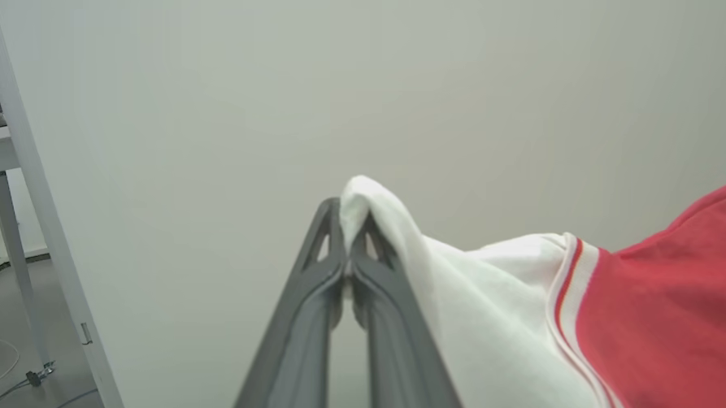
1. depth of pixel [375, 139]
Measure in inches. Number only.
22.1
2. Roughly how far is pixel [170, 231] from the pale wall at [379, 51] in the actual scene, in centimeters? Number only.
38.4
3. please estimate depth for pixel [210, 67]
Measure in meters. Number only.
0.499
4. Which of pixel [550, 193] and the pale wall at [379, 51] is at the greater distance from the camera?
pixel [550, 193]
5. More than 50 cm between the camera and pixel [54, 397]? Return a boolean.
True
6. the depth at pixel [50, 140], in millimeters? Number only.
482
